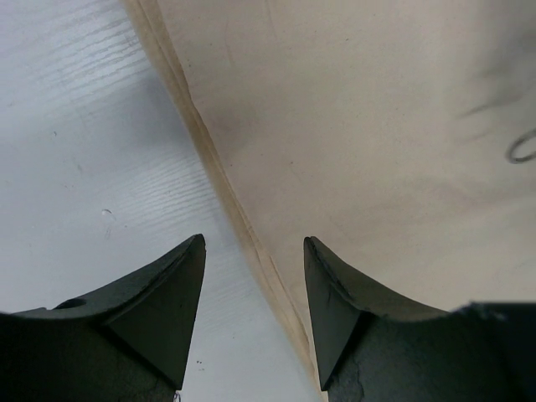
How far in front of the end effector tip, along its axis, is the cloth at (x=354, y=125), in mm? Digits only. 102
Looking at the image, how far left or right of the fingertips is the cloth, in mm? Digits only. Count right as positive. +63
